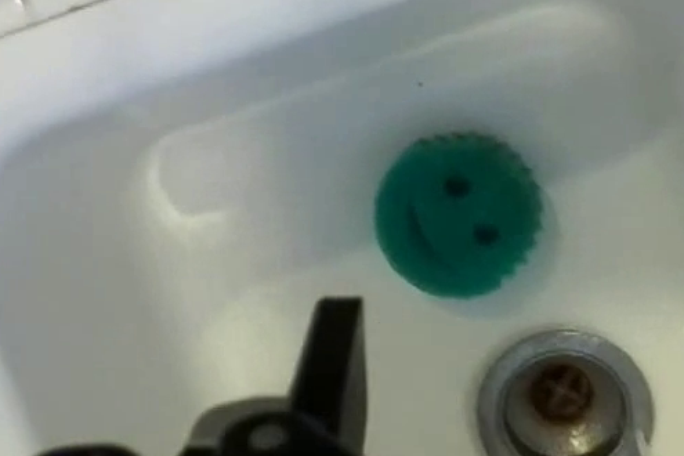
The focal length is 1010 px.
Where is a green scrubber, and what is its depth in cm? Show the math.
Location: (462, 203)
Edges: (398, 272), (516, 154)
Span in pixels = sqrt((516 - 398)^2 + (272 - 154)^2) = 167 px
Actual span ≈ 9.9 cm
Distance = focal length * actual span / span in pixels = 1010 * 9.9 / 167 = 59.9 cm
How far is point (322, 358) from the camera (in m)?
0.136
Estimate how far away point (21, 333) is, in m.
0.475
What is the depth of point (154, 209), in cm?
62.7
